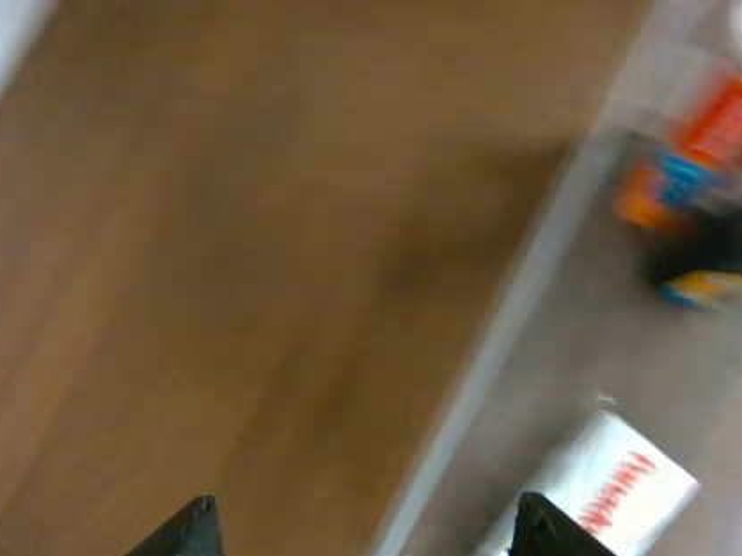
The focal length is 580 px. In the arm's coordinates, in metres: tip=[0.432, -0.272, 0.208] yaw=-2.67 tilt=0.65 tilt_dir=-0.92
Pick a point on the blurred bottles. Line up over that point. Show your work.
Blurred bottles: at (709, 160)
Where the gripper would land: (425, 456)
Error right in the image ≈ 0.120 m
Error up in the image ≈ 0.124 m
Image right, in the arm's axes = (cos(yaw), sin(yaw)) = (cos(-2.67), sin(-2.67)) = (-0.891, -0.454)
Image up, in the arm's axes = (-sin(yaw), cos(yaw)) = (0.454, -0.891)
Move = error right · image right + error up · image up = 0.120 · (-0.891, -0.454) + 0.124 · (0.454, -0.891) = (-0.051, -0.165) m
Goal = tip + move = (0.432, -0.272) + (-0.051, -0.165) = (0.381, -0.437) m
Distance to move = √((-0.051)² + (-0.165)²) = 0.173 m
Lined up already (within 0.02 m)? 0.173 ≥ 0.02, so no
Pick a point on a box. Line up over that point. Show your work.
Box: at (604, 507)
Where the gripper would land: (425, 456)
Error right in the image ≈ 0.082 m
Error up in the image ≈ -0.019 m
Image right, in the arm's axes = (cos(yaw), sin(yaw)) = (cos(-2.67), sin(-2.67)) = (-0.891, -0.454)
Image up, in the arm's axes = (-sin(yaw), cos(yaw)) = (0.454, -0.891)
Move = error right · image right + error up · image up = 0.082 · (-0.891, -0.454) + (-0.019) · (0.454, -0.891) = (-0.082, -0.020) m
Goal = tip + move = (0.432, -0.272) + (-0.082, -0.020) = (0.350, -0.292) m
Distance to move = √((-0.082)² + (-0.020)²) = 0.084 m
Lined up already (within 0.02 m)? 0.084 ≥ 0.02, so no
